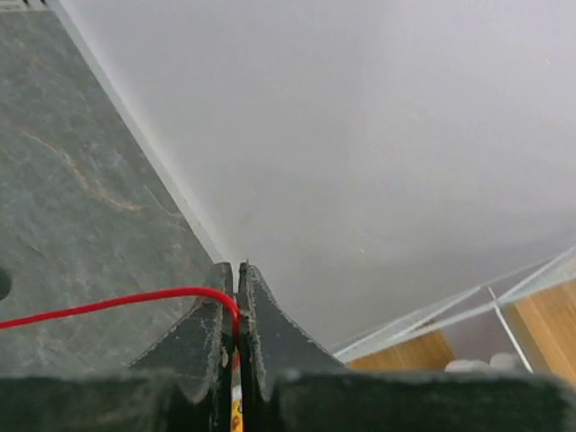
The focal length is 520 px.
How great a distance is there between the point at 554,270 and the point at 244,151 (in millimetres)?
412

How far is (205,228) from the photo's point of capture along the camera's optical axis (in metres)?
0.75

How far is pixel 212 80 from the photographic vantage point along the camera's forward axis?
682 mm

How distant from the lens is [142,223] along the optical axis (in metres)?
0.68

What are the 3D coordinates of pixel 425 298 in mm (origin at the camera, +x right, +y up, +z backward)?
(158, -96, -616)

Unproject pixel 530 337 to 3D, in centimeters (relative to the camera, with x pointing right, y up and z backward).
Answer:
(14.5, -7.3, -32.4)

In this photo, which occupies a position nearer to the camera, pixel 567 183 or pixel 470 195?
pixel 567 183

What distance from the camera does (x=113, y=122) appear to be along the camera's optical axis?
731 mm

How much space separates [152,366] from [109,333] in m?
0.55

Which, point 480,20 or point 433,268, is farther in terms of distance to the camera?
point 433,268

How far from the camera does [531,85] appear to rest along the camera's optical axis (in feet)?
1.62

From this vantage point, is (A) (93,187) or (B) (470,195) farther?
(A) (93,187)

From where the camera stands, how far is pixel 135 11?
0.71 m

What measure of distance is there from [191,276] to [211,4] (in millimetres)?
355

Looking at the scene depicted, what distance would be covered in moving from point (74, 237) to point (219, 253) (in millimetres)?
213

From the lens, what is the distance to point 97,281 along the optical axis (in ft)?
1.98

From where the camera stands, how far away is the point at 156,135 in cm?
76.2
